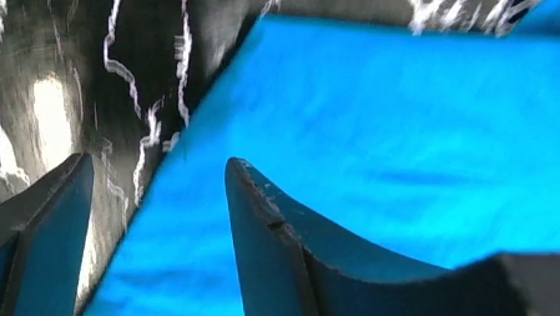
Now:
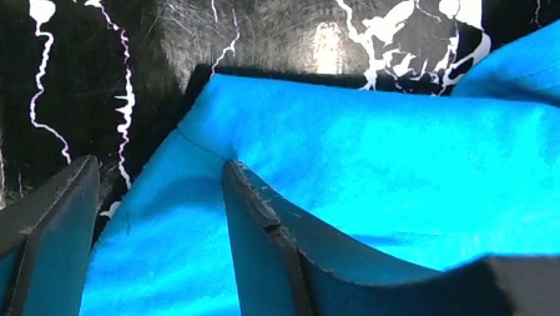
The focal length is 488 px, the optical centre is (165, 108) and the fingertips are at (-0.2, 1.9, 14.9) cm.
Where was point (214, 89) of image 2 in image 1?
[260, 34]
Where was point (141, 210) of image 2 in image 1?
[197, 137]
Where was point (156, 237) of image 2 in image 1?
[209, 167]
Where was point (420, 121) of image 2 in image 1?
[467, 64]
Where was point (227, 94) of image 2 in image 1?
[273, 38]
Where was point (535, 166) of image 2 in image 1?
out of view
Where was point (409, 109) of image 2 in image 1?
[456, 51]
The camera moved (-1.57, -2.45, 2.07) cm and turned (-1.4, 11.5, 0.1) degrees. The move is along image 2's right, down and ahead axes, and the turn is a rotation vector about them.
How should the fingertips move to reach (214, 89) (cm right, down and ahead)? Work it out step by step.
In image 1: (260, 34)
Lens distortion: small
Corrected for the turn = (260, 34) rotated by (1.4, -11.5, -0.1) degrees = (161, 23)
Disparity in y = 23 - 89 = -66 px
Pixels from centre = 23 - 108 = -85 px
Depth = (focal length * move down - pixels from centre * move ahead) / disparity = (488 * (-2.45) - (-85) * 2.07) / (-66) = (-1195.6 - (-175.95)) / (-66) = -1019.65 / (-66) = 15.4 cm
Right of the camera = (x - centre x) * depth / focal length = (214 - 165) * 15.4 / 488 = 1.5 cm
Down from the camera = (y - centre y) * depth / focal length = (89 - 108) * 15.4 / 488 = -0.6 cm
From the fingertips = (right, down, depth) - fingertips = (1.5, -0.6, 15.4) - (-0.2, 1.9, 14.9) = (1.7, -2.5, 0.5) cm
Between the fingers? no
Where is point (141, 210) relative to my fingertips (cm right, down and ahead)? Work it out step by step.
In image 1: (197, 137)
Lens distortion: small
Corrected for the turn = (197, 137) rotated by (1.4, -11.5, -0.1) degrees = (99, 125)
Disparity in y = 125 - 210 = -85 px
Pixels from centre = 125 - 108 = 17 px
Depth = (focal length * move down - pixels from centre * move ahead) / disparity = (488 * (-2.45) - 17 * 2.07) / (-85) = (-1195.6 - 35.19) / (-85) = -1230.79 / (-85) = 14.5 cm
Right of the camera = (x - centre x) * depth / focal length = (141 - 165) * 14.5 / 488 = -0.7 cm
Down from the camera = (y - centre y) * depth / focal length = (210 - 108) * 14.5 / 488 = 3.0 cm
From the fingertips = (right, down, depth) - fingertips = (-0.7, 3.0, 14.5) - (-0.2, 1.9, 14.9) = (-0.5, 1.1, -0.4) cm
Between the fingers? yes
